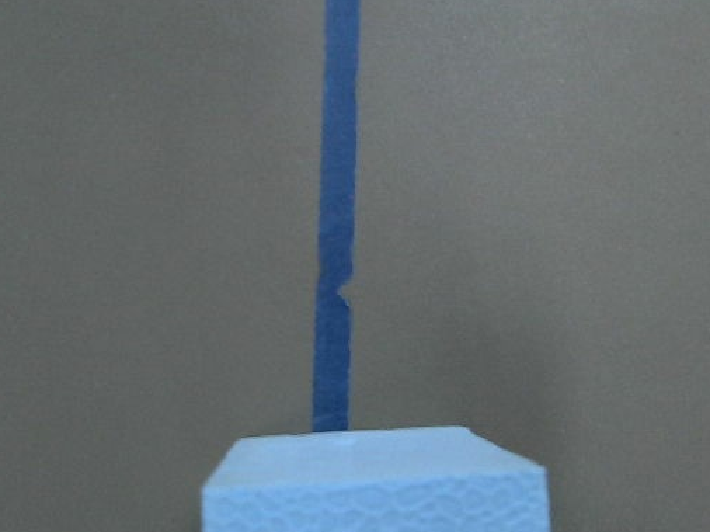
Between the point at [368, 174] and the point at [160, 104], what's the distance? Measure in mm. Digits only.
62

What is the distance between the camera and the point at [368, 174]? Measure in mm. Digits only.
181

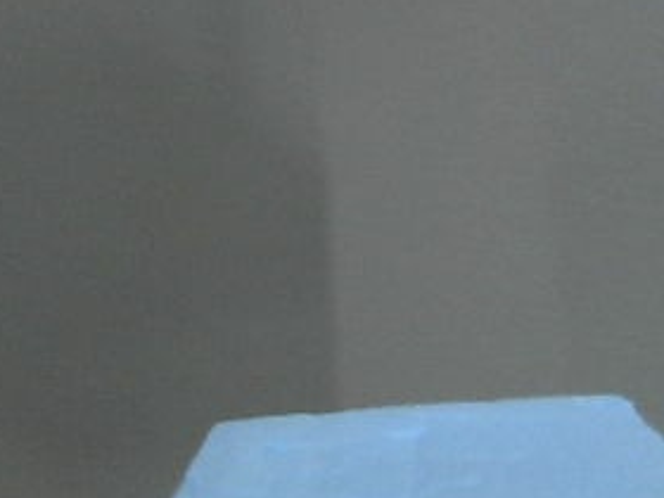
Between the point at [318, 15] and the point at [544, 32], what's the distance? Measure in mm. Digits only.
50

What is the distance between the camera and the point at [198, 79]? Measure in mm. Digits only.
236

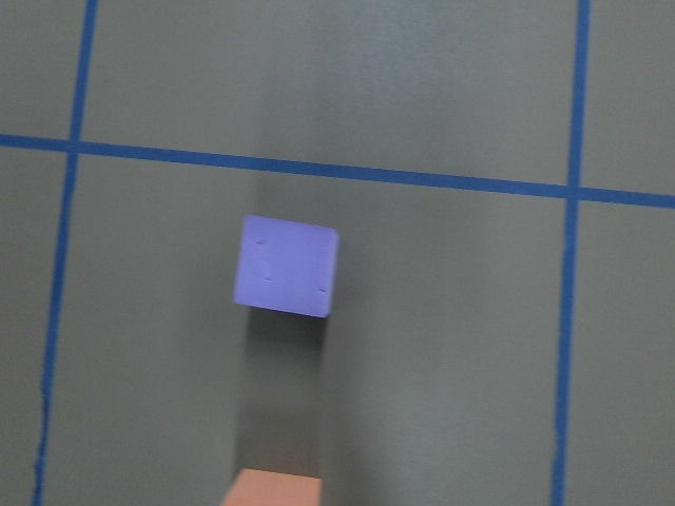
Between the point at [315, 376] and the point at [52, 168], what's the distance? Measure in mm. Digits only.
279

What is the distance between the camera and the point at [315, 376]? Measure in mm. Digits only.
385

